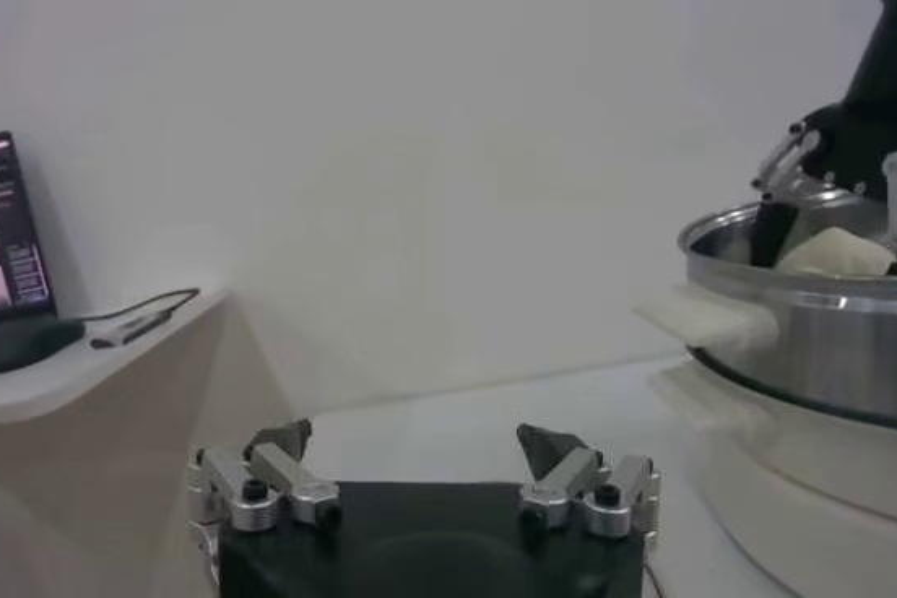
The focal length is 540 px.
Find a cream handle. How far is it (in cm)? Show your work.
Pixel: (706, 319)
Opposite edges: (648, 302), (773, 341)
Size in the image = √((773 - 648)² + (341 - 302)²) = 131 px
Real size ≈ 7.4 cm
Distance from the camera = focal length × real size / size in the image = 540 × 7.4 / 131 = 30.5 cm
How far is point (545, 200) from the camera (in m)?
0.660
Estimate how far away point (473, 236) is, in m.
0.681
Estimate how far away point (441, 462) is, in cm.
56.3
